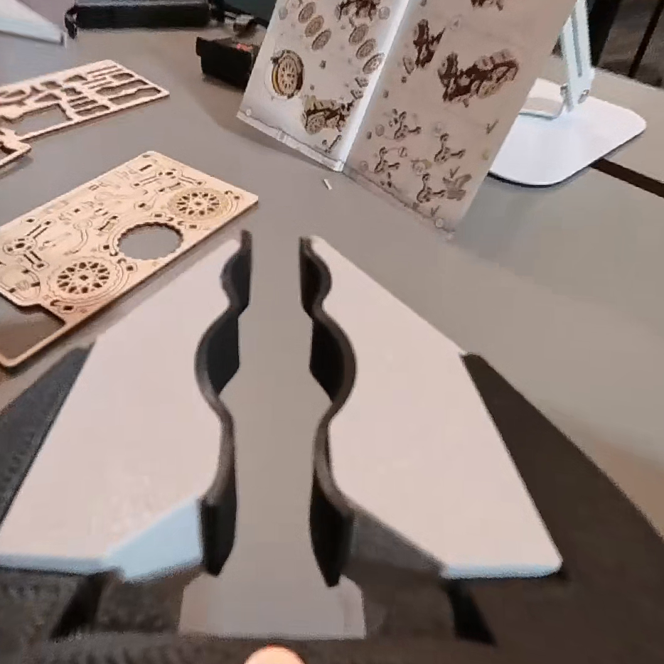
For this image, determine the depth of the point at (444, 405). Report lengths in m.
0.087 m.
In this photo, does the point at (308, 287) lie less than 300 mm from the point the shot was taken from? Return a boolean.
True
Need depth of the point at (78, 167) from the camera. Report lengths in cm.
33.6 cm.
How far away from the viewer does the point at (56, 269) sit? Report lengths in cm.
26.6 cm.
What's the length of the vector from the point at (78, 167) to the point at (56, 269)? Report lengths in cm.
10.4 cm.
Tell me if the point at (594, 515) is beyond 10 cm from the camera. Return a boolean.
False
